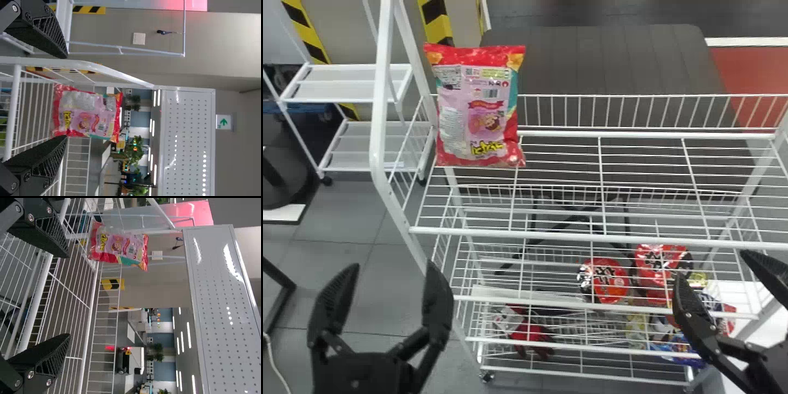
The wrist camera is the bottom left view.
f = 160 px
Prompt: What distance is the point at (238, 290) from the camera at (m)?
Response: Around 0.518 m.

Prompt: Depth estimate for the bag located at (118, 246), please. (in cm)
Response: Around 56.0 cm.

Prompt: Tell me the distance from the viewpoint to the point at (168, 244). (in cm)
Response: Around 188.6 cm.

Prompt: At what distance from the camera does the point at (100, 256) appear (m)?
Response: Around 0.566 m.

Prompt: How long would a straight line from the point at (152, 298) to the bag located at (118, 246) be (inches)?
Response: Around 61.6 in.

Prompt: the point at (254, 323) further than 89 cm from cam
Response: No.

